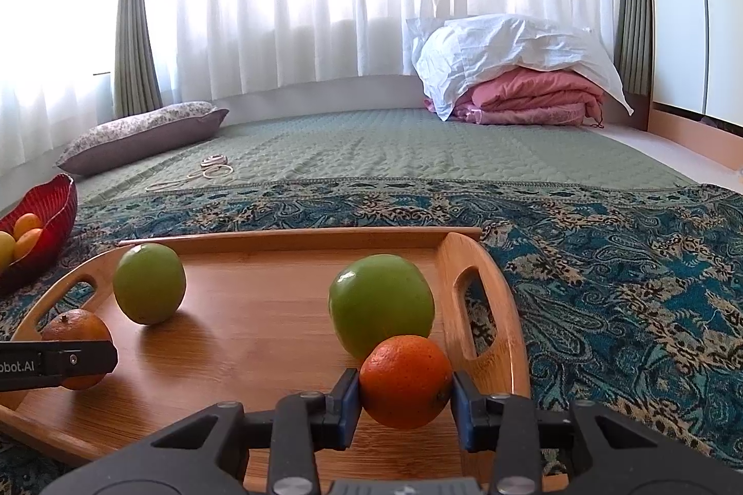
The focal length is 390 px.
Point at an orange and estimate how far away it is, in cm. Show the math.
Location: (406, 375)
Endpoints: (405, 335), (405, 429)
Size in pixels = 429 - 335 = 94 px
Physical size ≈ 3.4 cm
Depth = focal length · physical size / size in pixels = 390 · 3.4 / 94 = 14.1 cm
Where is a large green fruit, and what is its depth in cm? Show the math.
Location: (380, 297)
Endpoints: (333, 320), (428, 285)
Size in pixels = √((428 - 333)² + (320 - 285)²) = 101 px
Physical size ≈ 5.4 cm
Depth = focal length · physical size / size in pixels = 390 · 5.4 / 101 = 20.9 cm
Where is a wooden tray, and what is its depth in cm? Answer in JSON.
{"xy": [249, 336], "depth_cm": 23.6}
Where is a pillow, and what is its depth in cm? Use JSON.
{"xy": [115, 144], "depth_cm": 97.7}
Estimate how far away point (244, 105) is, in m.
1.459
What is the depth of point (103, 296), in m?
0.273
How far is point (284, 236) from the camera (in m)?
0.336
